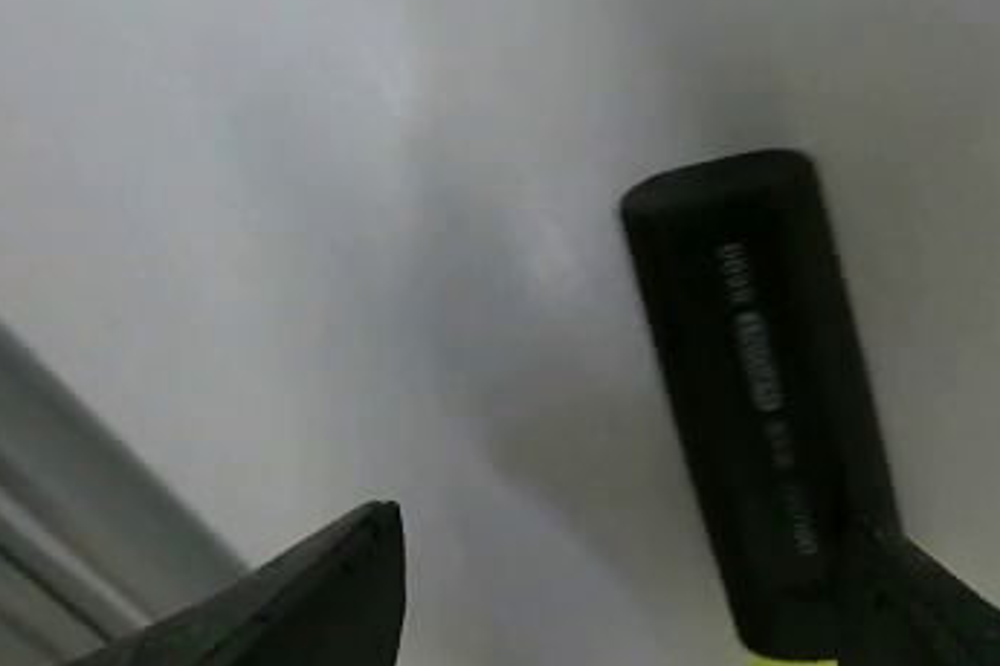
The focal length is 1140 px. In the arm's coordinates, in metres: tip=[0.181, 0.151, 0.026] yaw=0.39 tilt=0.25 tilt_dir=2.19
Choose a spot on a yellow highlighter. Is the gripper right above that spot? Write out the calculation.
Yellow highlighter: pixel (731, 233)
Where the gripper would land: (625, 446)
Gap right in the image ~ 0.014 m
Gap up in the image ~ 0.041 m
Image right, in the arm's axes = (cos(yaw), sin(yaw)) = (cos(0.39), sin(0.39)) = (0.925, 0.380)
Image up, in the arm's axes = (-sin(yaw), cos(yaw)) = (-0.380, 0.925)
Move = gap right * image right + gap up * image up = 0.014 * (0.925, 0.380) + 0.041 * (-0.380, 0.925) = (-0.003, 0.043) m
Goal = tip + move = (0.181, 0.151) + (-0.003, 0.043) = (0.178, 0.194) m
Distance to move = sqrt((-0.003)**2 + 0.043**2) = 0.043 m
Lined up (within 0.02 m)? 0.043 >= 0.02, so no
